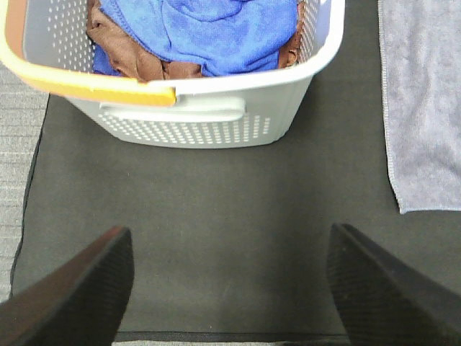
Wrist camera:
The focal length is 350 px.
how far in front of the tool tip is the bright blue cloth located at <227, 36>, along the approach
~32.9 centimeters
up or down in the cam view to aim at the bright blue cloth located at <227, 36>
up
